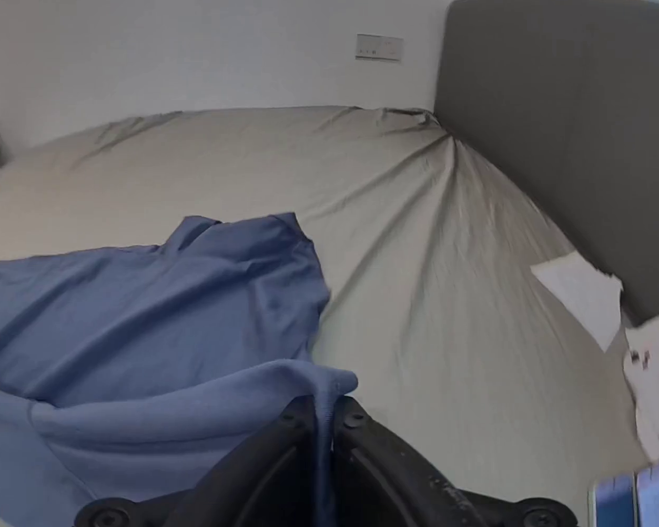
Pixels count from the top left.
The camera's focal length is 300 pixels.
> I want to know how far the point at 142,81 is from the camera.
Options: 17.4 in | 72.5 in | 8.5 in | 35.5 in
35.5 in
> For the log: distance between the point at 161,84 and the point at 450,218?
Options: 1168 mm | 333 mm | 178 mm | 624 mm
1168 mm
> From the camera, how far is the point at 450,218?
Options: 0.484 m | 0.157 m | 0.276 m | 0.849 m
0.484 m
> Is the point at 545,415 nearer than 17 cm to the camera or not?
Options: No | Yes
No
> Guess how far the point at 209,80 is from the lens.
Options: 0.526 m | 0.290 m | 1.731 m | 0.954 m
0.954 m
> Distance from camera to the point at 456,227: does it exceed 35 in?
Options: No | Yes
No
